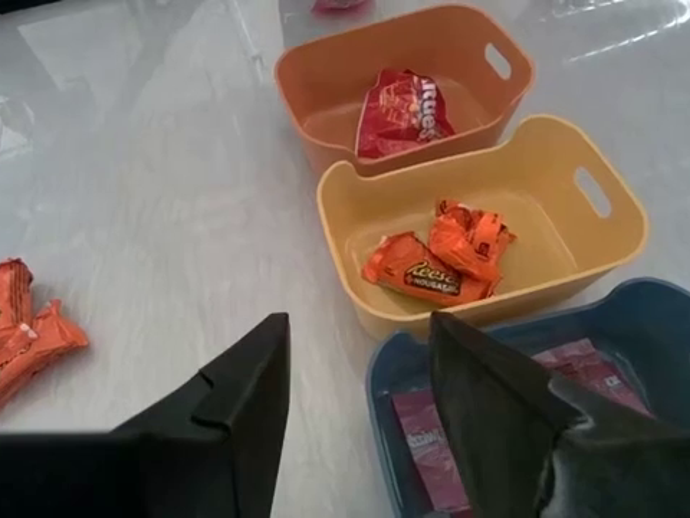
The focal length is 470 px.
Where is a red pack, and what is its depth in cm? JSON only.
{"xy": [404, 120], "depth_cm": 32.7}
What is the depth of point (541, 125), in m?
0.271
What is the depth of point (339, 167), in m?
0.263
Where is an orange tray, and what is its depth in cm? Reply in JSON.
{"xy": [440, 41], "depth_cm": 34.4}
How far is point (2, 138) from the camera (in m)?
0.388
